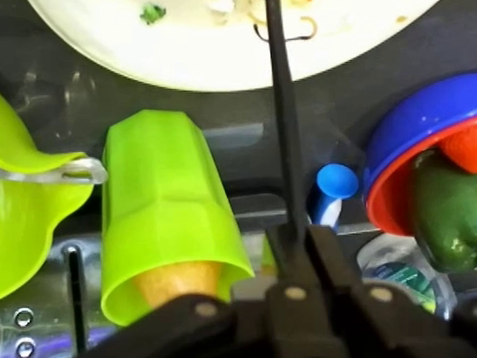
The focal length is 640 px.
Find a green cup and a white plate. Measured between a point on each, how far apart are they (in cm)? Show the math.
Green cup: at (171, 226), depth ≈ 32.9 cm
White plate: at (190, 53), depth ≈ 33.5 cm
Offset in the image plane ≈ 9.1 cm
Depth offset = 33.5 − 32.9 = 0.6 cm
Distance = √(offset in the image plane² + depth offset²) = √(9.1² + 0.6²) = 9.1 cm
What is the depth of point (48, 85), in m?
0.353
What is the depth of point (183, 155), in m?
0.364
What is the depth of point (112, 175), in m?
0.371
